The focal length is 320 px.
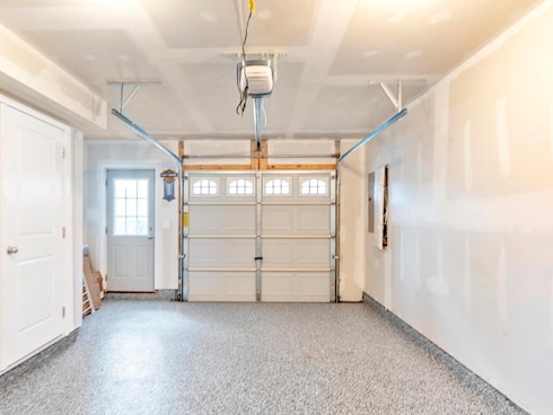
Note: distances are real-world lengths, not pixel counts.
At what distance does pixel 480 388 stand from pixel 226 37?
294cm

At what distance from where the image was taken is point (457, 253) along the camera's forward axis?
2.60 metres

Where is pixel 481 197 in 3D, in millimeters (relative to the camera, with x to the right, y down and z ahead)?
(1412, -62, 2335)

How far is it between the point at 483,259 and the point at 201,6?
2424 millimetres

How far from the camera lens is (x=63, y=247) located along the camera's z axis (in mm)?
2897

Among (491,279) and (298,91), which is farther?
(298,91)

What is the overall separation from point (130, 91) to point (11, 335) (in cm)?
230

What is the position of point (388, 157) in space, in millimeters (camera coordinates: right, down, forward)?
(1334, -599, 3977)

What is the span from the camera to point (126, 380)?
232 centimetres

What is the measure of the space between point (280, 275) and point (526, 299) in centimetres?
327

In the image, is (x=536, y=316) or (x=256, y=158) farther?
(x=256, y=158)

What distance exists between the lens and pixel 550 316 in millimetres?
1788

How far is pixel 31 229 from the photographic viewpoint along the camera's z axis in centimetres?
249

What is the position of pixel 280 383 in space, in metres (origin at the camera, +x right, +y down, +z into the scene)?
(0.02, 1.31, 2.34)

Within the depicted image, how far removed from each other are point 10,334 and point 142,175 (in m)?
2.99

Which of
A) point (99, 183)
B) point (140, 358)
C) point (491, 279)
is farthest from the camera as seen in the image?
point (99, 183)

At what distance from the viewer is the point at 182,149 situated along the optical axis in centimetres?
486

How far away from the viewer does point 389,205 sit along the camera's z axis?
393 cm

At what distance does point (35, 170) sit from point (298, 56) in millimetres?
2321

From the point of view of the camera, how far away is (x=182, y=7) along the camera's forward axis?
178 cm

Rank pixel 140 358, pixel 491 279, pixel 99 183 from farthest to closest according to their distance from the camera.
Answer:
pixel 99 183 > pixel 140 358 > pixel 491 279

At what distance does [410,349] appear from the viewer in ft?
10.1
